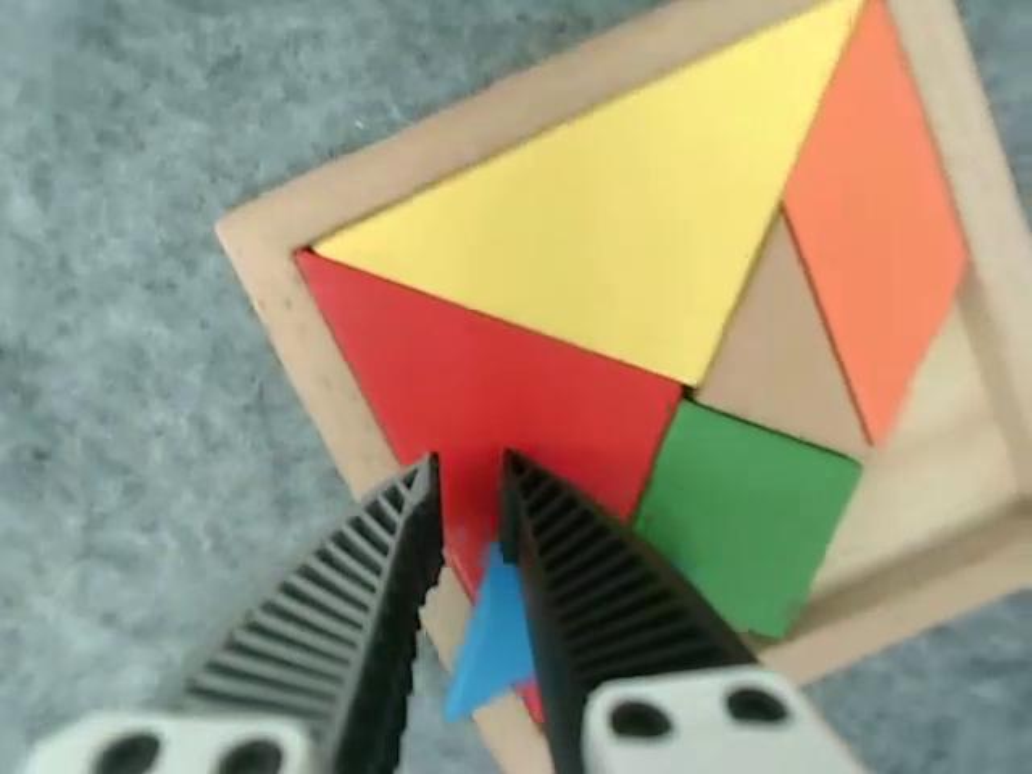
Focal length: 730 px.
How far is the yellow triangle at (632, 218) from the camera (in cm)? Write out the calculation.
Actual size ≈ 4.5 cm
Edges: (583, 115), (706, 373)
Size in pixels = sqrt((706 - 583)^2 + (373 - 115)^2) = 286 px
Depth = focal length * actual size / size in pixels = 730 * 4.5 / 286 = 11.5 cm
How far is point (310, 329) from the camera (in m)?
0.116
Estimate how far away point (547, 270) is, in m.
0.116
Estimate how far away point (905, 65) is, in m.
0.112
